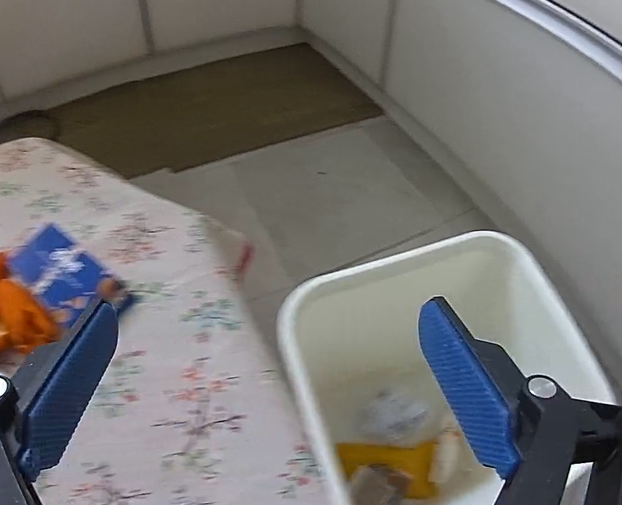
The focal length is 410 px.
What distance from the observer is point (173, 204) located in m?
0.354

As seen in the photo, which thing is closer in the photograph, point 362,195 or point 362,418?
point 362,418

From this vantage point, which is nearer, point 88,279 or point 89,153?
point 88,279

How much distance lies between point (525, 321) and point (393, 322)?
123mm

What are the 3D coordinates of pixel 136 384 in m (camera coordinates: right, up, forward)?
(-0.115, -0.093, 0.251)

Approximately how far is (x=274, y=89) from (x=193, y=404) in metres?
0.822

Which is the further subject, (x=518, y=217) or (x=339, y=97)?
(x=339, y=97)

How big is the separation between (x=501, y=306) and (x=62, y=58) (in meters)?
0.983

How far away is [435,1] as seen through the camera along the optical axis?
1.770 feet

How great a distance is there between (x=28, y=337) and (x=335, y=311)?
0.236m

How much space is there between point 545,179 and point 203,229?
1.497 feet

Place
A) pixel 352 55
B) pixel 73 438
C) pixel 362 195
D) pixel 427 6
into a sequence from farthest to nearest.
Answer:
pixel 352 55
pixel 362 195
pixel 427 6
pixel 73 438

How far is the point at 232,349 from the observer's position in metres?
0.273

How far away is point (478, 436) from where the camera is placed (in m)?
0.078

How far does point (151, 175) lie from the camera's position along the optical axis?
73.1 centimetres

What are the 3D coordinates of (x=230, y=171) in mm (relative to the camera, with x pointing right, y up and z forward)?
(-150, 150, 746)

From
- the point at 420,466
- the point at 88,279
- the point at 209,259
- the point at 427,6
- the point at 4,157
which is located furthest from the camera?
the point at 427,6

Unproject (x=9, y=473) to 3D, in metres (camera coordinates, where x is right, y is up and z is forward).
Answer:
(-0.045, -0.038, 0.045)

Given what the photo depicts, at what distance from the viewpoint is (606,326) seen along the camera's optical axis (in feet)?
1.530

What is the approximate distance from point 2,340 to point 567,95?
0.631 meters

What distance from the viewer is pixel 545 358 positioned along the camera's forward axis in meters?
0.311

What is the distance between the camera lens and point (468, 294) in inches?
14.51

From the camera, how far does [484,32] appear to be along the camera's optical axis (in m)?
0.485
